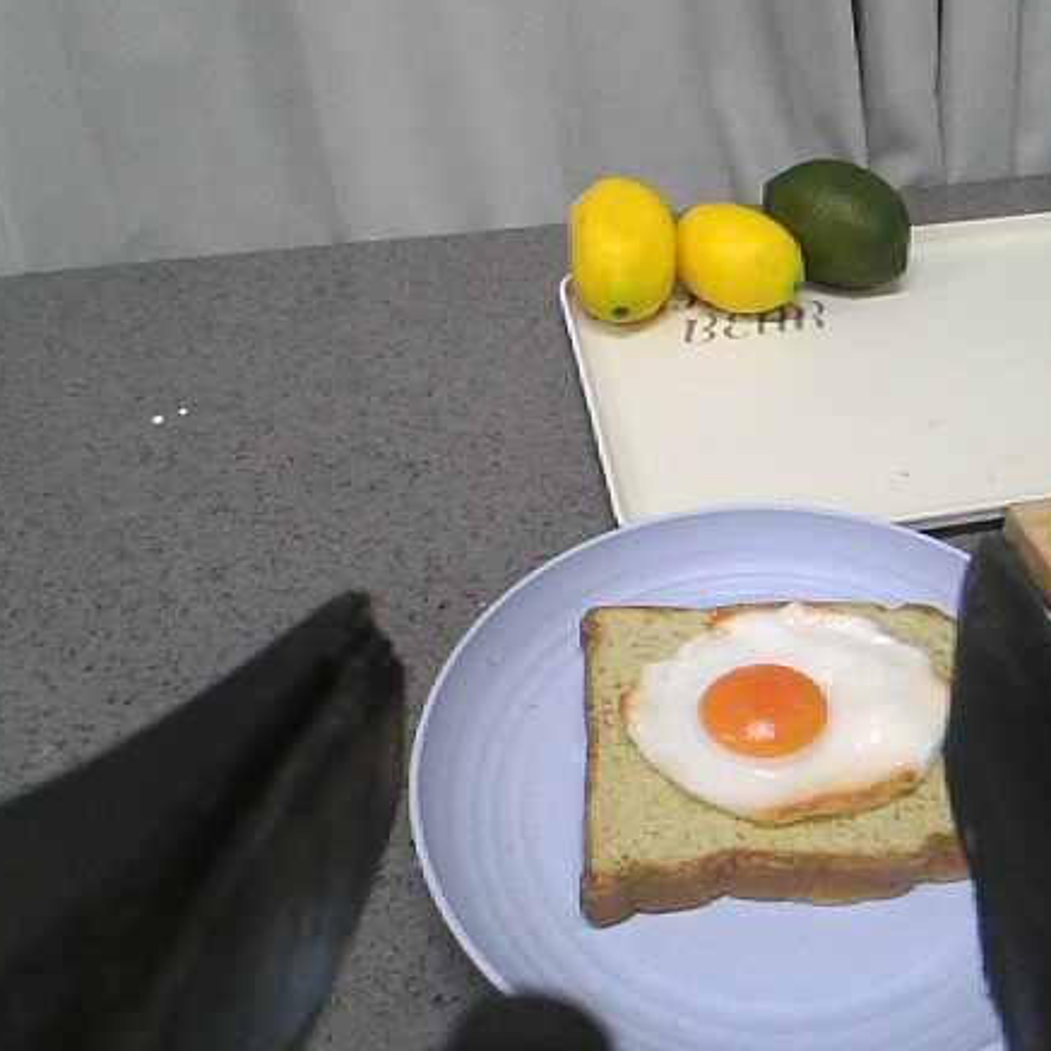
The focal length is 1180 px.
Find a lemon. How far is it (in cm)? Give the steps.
Position in the image: (737, 258)
Edges: (677, 257), (802, 257)
Size in pixels = 802 - 677 = 125 px
True size ≈ 6.7 cm
Distance = focal length · true size / size in pixels = 1180 · 6.7 / 125 = 63.2 cm
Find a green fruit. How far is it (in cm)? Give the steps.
Position in the image: (845, 215)
Edges: (807, 162), (882, 283)
Size in pixels = √((882 - 807)² + (283 - 162)²) = 142 px
True size ≈ 7.9 cm
Distance = focal length · true size / size in pixels = 1180 · 7.9 / 142 = 65.6 cm
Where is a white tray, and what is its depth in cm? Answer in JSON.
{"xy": [951, 395], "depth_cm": 58.4}
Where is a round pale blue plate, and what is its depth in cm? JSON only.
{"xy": [722, 977], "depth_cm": 33.7}
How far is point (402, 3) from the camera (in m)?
0.665
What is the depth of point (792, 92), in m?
0.750
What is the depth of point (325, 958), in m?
0.096
